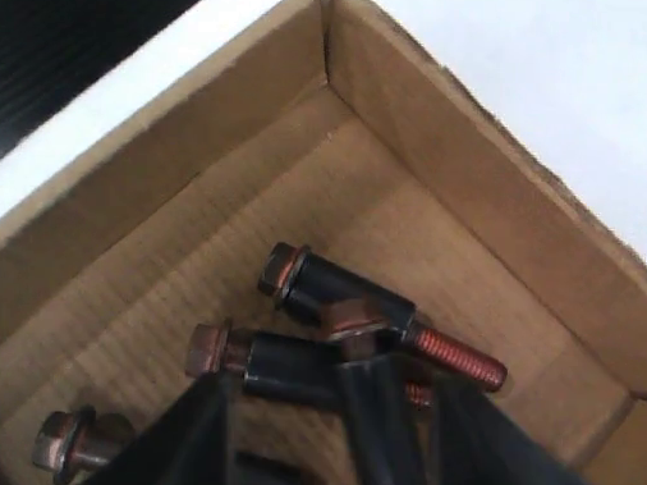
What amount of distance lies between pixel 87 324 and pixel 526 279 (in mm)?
125

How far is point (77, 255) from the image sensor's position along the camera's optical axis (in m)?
0.17

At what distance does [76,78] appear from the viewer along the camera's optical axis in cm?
19.4

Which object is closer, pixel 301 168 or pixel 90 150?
pixel 90 150

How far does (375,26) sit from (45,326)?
0.12m

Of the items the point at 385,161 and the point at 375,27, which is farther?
the point at 385,161

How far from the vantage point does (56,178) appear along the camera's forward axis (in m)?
0.15

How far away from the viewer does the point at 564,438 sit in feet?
0.59

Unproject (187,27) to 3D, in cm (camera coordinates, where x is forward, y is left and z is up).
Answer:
(20.0, 4.3, 6.8)

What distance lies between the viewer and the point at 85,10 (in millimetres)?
198

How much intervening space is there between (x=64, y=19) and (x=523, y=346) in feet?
0.56

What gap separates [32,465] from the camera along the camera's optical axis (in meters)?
0.17

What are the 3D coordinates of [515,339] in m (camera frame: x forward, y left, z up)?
(0.186, -0.056, -0.029)

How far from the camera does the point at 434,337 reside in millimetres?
175

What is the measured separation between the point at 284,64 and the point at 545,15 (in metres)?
0.09

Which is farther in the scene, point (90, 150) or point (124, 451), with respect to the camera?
point (90, 150)

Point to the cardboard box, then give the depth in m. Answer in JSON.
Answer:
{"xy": [487, 178], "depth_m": 0.164}

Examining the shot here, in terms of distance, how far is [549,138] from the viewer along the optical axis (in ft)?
0.66
